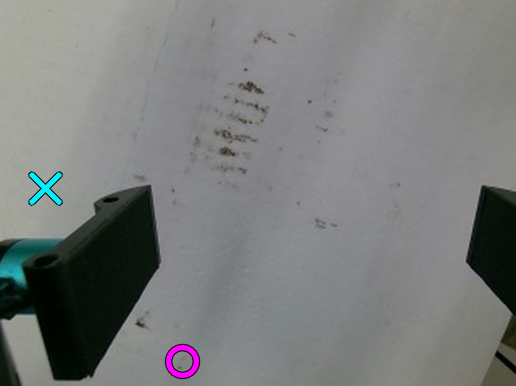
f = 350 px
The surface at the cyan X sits 24 centimetres from the camera.
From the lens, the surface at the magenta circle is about 25 centimetres away.
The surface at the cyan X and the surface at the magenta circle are 15 centimetres apart.
